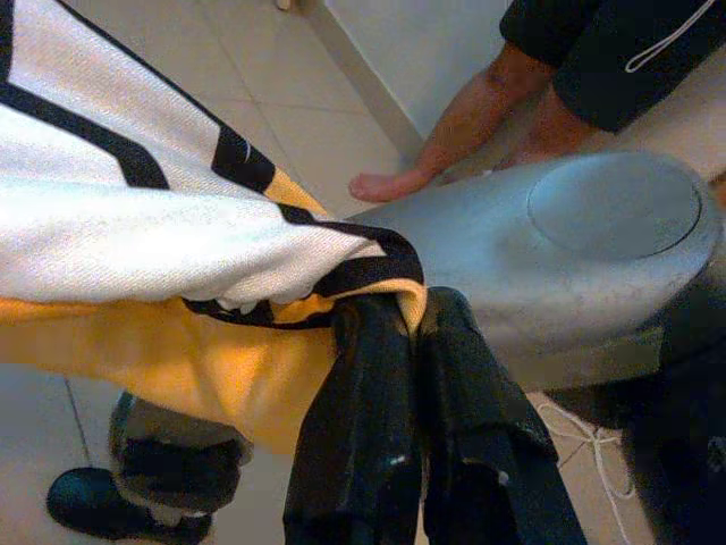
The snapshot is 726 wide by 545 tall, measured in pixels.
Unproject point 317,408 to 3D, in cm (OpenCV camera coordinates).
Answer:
(-0.7, 1.9, 6.4)

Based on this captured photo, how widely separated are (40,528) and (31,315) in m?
0.62

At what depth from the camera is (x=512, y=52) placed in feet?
2.87

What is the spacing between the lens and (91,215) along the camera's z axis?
68 millimetres

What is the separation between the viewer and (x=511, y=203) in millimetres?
174

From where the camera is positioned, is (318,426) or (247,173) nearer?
(318,426)

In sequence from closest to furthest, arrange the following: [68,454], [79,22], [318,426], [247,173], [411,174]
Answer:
[318,426] → [79,22] → [247,173] → [68,454] → [411,174]

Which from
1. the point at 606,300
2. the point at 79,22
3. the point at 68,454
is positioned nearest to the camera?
the point at 79,22

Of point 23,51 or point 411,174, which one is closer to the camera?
point 23,51

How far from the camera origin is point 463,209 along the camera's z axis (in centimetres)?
18.1

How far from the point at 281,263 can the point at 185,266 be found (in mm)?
16

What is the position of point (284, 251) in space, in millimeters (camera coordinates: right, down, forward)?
(-14, -4, 78)

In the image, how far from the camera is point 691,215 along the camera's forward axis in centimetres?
15.3

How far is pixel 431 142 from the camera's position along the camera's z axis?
40.78 inches

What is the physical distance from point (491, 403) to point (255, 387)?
0.238 feet

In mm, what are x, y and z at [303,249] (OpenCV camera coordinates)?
(-11, -4, 80)

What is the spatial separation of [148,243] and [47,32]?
0.150 ft

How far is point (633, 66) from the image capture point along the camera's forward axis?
702 millimetres

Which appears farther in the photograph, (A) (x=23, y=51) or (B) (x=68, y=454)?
(B) (x=68, y=454)

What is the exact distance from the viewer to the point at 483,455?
5.9 centimetres

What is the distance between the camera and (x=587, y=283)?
0.15 meters

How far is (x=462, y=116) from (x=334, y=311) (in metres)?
0.97

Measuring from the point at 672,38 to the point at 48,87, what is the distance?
0.82 m
